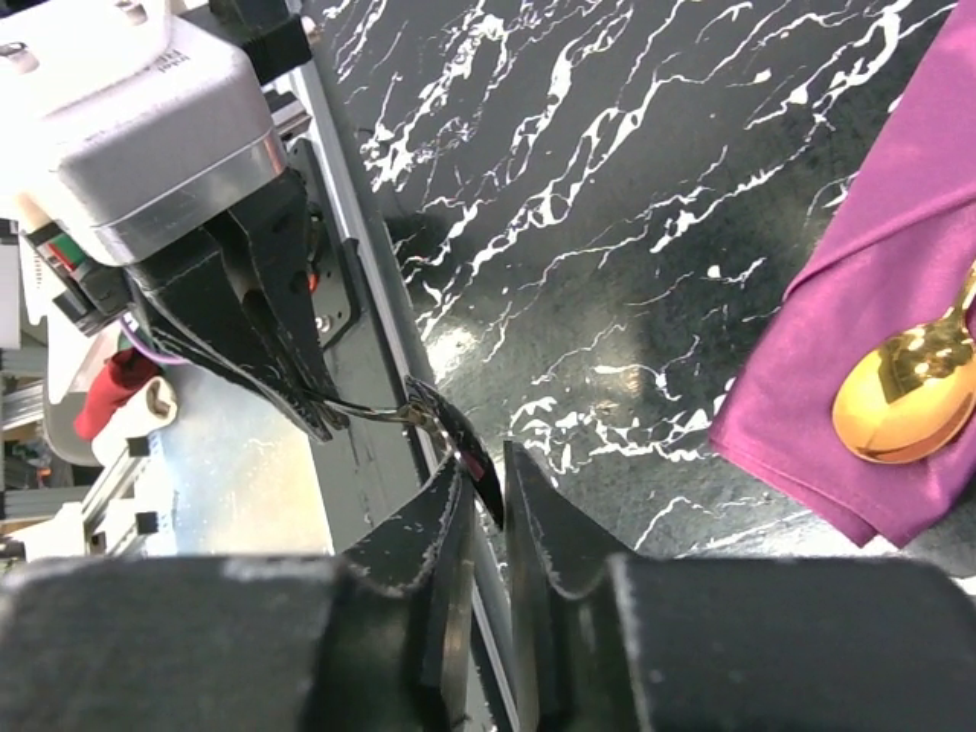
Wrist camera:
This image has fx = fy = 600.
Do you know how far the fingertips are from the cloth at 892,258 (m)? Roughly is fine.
0.18 m
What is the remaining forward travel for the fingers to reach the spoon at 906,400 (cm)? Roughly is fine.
4 cm
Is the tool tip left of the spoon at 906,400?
Yes
